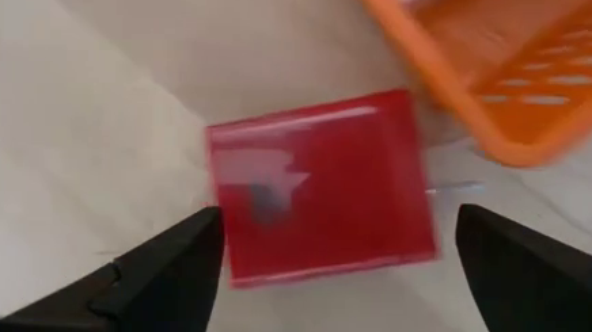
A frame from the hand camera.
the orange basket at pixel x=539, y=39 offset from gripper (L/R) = 0.060 metres to the right
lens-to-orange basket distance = 0.131 metres
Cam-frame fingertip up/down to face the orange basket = Up
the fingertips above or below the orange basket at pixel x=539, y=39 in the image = Below
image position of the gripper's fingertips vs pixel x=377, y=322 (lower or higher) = Higher
